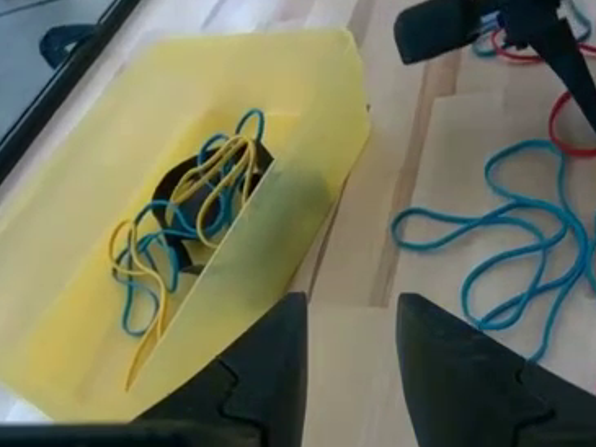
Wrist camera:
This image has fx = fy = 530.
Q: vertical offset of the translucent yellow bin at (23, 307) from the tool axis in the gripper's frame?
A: The up/down offset of the translucent yellow bin at (23, 307) from the tool axis, in the end effector's frame, is 118 mm down.
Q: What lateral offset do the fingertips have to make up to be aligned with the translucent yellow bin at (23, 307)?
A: 200 mm left to line up with the translucent yellow bin.
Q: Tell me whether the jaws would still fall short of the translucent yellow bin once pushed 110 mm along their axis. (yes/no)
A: yes
